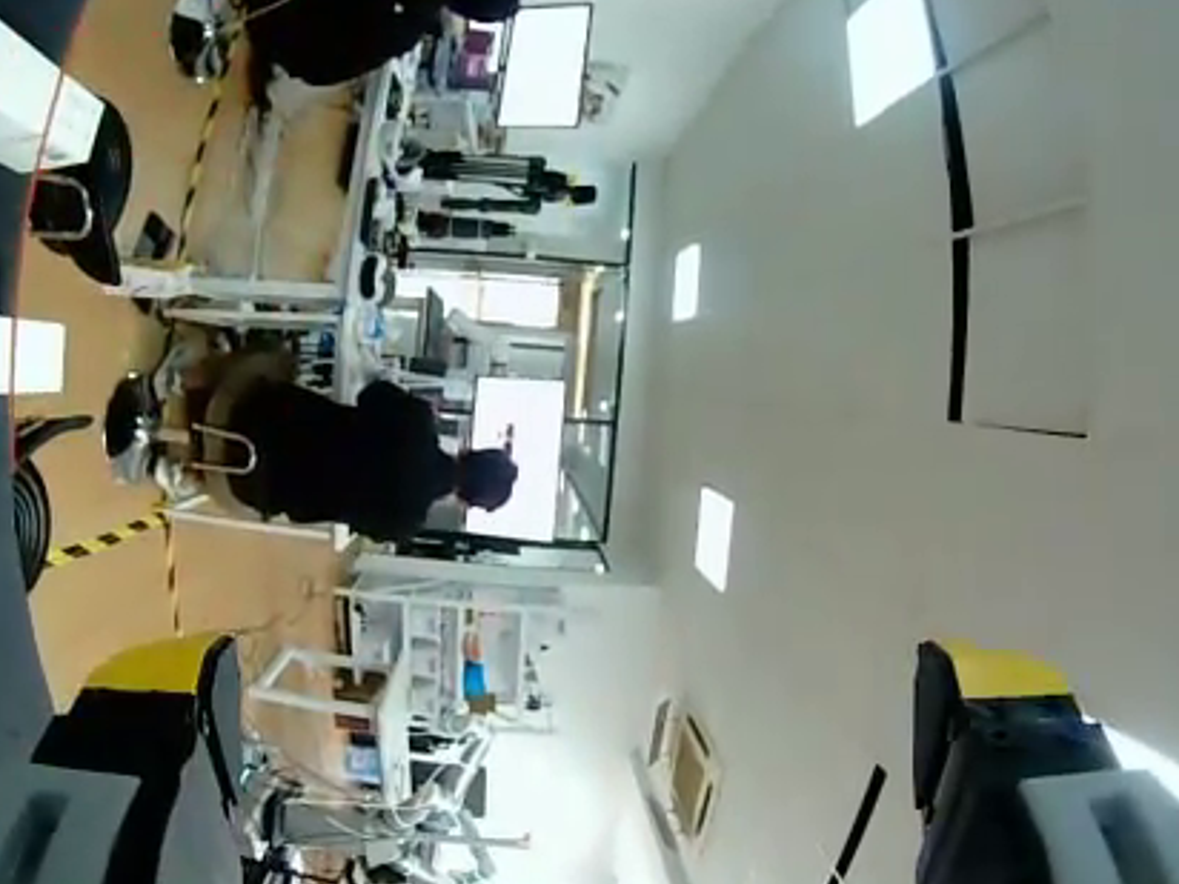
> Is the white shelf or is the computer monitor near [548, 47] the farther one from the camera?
the white shelf
